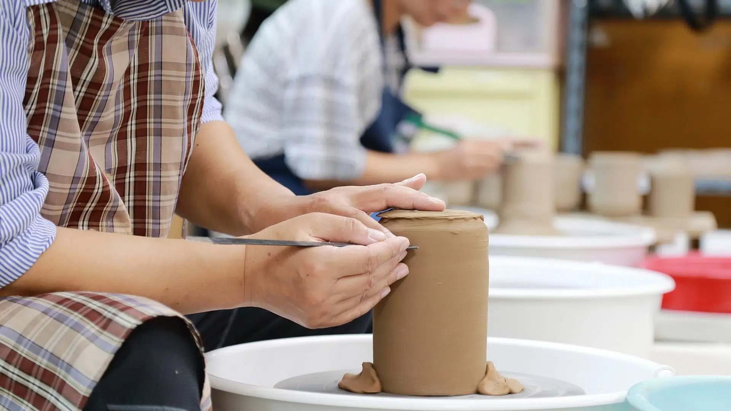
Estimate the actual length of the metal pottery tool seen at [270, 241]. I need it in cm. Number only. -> 17.7
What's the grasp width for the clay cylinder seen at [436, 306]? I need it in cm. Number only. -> 8.8
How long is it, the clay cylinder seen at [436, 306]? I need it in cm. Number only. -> 15.3
